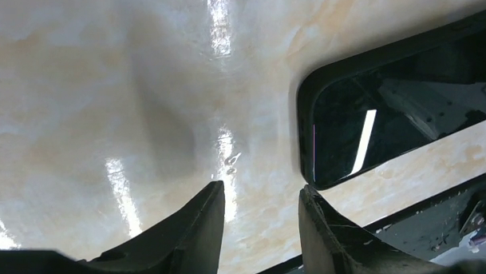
> For alignment with the dark phone at x=388, y=100, is a rightward move of the end effector required? True or false?
True
> From the fingertips, how far forward (along the gripper axis) is the dark phone at x=388, y=100?
49 mm
